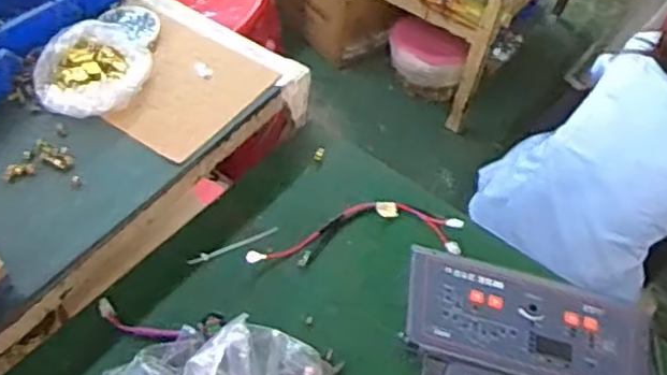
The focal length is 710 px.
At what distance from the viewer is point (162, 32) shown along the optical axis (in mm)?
1112

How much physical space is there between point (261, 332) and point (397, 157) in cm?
165.6

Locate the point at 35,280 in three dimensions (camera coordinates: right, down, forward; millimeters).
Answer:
(-350, 110, 818)

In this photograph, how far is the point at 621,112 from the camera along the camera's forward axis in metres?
1.46

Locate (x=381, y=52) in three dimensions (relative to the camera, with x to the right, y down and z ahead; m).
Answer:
(0.157, -0.446, 2.337)

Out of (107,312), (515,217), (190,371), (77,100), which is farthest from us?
(515,217)

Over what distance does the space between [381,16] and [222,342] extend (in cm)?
168.3

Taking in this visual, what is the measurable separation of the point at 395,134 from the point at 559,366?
1577 millimetres

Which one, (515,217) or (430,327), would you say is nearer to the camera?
(430,327)

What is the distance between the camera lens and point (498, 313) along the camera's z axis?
0.92 meters

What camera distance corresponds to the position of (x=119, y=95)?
3.296 ft

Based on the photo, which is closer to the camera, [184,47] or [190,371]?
[190,371]

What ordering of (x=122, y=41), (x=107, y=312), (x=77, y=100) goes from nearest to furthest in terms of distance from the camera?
(x=107, y=312), (x=77, y=100), (x=122, y=41)

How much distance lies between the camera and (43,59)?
102.4 cm

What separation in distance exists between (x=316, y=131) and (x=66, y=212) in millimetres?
398

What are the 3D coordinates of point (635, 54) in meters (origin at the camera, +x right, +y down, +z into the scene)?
(0.608, -0.272, 1.491)

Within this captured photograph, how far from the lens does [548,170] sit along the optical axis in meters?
1.54

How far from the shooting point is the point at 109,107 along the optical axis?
981 millimetres

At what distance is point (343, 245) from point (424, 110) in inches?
57.17

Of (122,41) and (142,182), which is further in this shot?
(122,41)

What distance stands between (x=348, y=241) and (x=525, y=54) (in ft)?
5.56

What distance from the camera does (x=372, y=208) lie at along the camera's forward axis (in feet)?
3.35

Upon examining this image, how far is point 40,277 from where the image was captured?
0.82m
